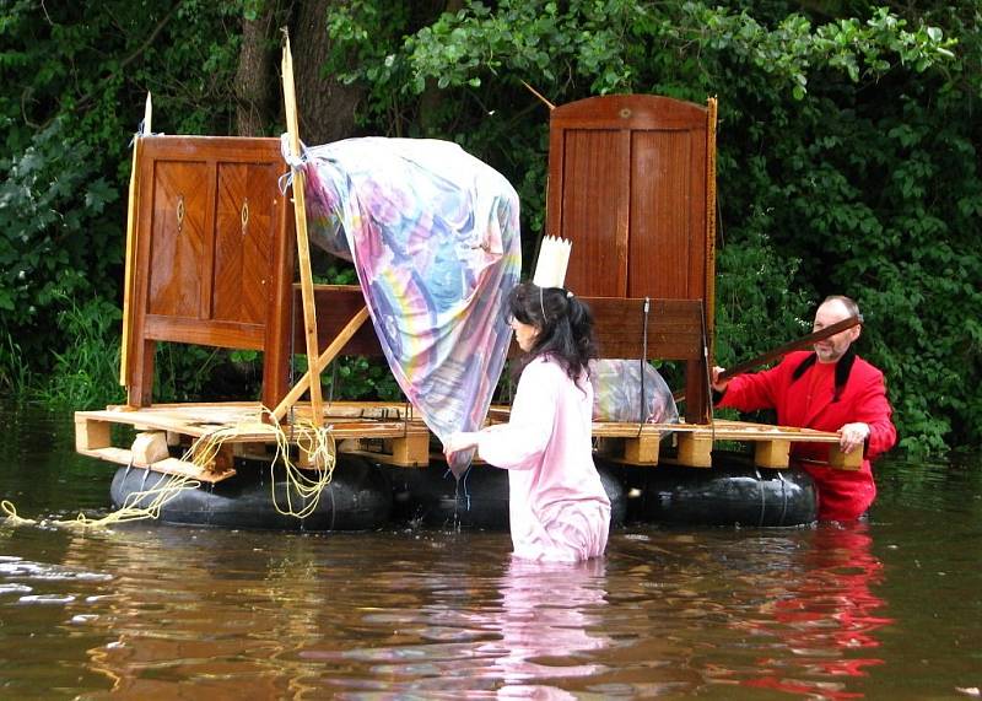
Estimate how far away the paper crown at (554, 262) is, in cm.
1537.2
